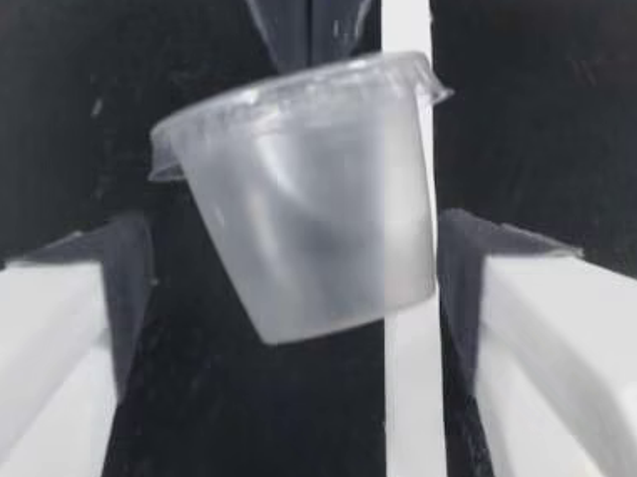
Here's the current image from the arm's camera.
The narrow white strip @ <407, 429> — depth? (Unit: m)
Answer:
0.162 m or so.
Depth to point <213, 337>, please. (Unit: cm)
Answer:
Approximately 16.7 cm.
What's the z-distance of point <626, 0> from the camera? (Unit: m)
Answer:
About 0.186 m from the camera.
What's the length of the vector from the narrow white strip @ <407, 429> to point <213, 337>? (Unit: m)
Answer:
About 0.033 m, straight-line.
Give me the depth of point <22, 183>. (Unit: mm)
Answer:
It's about 176 mm away.
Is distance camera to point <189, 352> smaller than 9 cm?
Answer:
no
